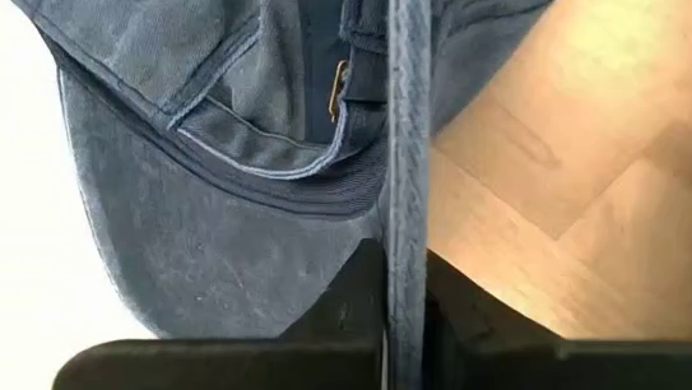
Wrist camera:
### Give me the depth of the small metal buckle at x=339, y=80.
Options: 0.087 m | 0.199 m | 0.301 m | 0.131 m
0.131 m

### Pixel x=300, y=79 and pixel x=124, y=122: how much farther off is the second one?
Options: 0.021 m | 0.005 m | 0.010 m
0.021 m

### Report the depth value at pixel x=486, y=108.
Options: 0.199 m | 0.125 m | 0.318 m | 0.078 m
0.125 m

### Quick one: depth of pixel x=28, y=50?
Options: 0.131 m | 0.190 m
0.190 m

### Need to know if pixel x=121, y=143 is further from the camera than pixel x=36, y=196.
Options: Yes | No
No

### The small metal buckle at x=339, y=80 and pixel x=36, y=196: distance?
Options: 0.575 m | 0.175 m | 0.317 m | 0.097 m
0.175 m

